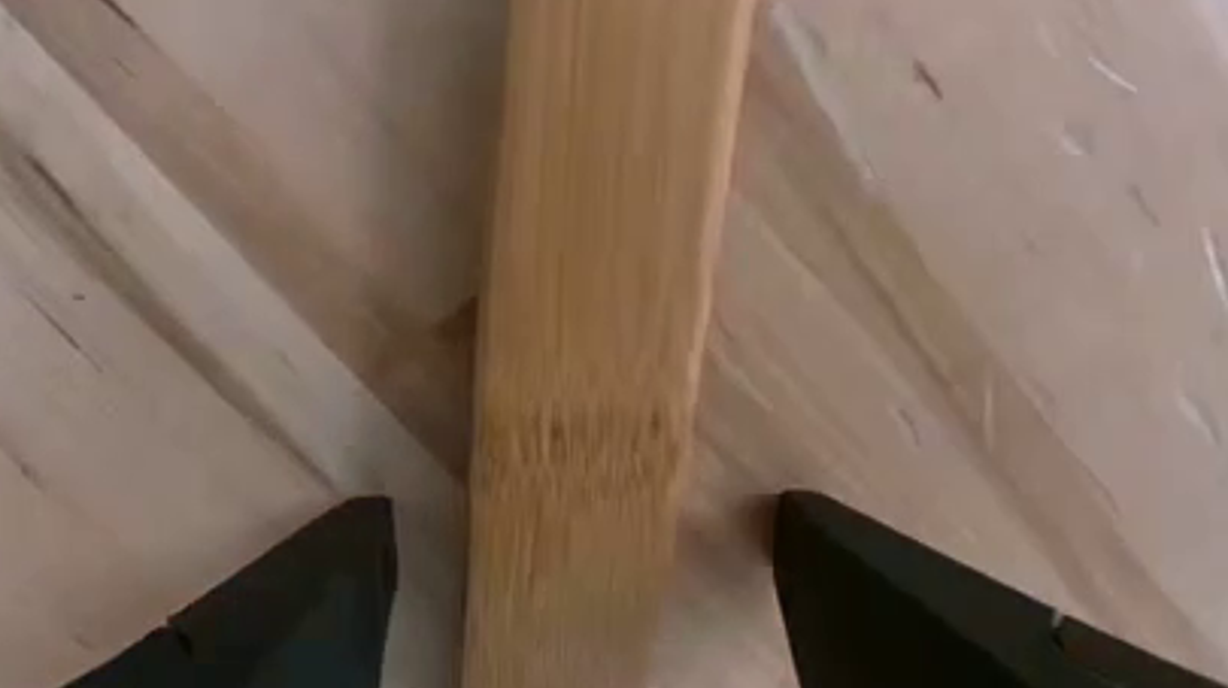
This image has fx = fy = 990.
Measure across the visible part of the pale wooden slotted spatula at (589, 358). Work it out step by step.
Real span ≈ 2.0 cm
Opposite edges: (480, 348), (694, 369)
Span in pixels = √((694 - 480)² + (369 - 348)²) = 215 px
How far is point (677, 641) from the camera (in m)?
0.110
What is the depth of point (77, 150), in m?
0.095
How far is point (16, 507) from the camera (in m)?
0.105
